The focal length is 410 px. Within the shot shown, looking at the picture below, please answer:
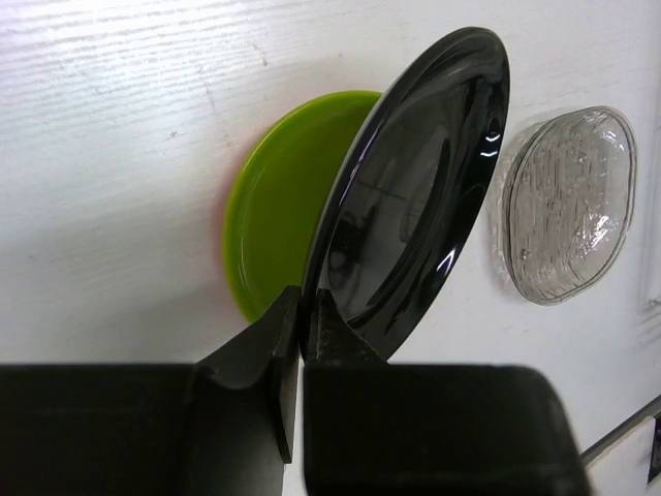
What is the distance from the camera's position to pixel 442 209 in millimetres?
208

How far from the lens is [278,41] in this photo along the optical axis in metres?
0.203

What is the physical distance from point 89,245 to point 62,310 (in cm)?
3.3

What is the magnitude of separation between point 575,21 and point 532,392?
35.3 centimetres

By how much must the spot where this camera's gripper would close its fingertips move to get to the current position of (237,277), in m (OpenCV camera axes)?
(-0.037, -0.004, 0.052)

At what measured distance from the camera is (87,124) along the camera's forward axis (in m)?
0.176

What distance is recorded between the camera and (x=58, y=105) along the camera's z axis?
0.170m

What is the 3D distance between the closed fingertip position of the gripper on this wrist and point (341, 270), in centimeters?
2.5

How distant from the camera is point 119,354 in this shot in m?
0.205

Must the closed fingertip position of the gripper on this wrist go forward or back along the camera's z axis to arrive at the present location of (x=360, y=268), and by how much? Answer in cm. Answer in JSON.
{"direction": "forward", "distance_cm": 3.1}

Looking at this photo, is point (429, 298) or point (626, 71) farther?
point (626, 71)

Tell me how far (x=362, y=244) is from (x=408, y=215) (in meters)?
0.032

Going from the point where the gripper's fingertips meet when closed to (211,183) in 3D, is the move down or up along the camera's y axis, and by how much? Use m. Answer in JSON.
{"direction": "up", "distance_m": 0.051}

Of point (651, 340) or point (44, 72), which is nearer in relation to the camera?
point (44, 72)

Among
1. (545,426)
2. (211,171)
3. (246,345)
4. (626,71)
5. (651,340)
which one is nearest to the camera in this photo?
(545,426)

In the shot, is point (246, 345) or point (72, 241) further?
point (72, 241)

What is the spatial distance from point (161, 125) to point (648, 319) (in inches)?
20.22

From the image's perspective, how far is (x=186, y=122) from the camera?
0.634 feet

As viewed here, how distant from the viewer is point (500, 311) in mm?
327

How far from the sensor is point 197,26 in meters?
0.186

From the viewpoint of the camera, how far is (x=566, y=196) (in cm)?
31.5

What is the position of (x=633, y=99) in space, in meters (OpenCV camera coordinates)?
(0.262, -0.128, 0.338)

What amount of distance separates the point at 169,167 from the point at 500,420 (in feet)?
0.634

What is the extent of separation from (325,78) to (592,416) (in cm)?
45.4

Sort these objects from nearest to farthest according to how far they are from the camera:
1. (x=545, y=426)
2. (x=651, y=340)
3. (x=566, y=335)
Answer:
(x=545, y=426) < (x=566, y=335) < (x=651, y=340)

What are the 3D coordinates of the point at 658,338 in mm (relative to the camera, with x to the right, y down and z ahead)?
(383, 99, 457)

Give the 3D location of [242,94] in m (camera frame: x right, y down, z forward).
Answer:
(-0.040, -0.078, 0.201)
